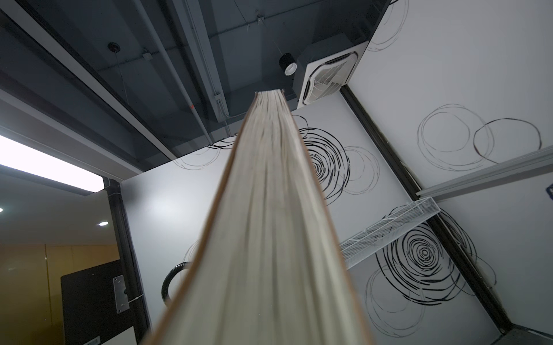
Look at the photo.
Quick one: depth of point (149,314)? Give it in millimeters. It's about 607 mm away.
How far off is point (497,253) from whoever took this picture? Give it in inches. That's 23.4 in.
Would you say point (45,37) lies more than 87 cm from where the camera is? Yes.
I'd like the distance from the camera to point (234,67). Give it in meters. I'd say 2.880 m.
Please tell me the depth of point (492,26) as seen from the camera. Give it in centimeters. Roughly 41.7 cm.
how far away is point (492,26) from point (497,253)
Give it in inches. Roughly 23.7 in.
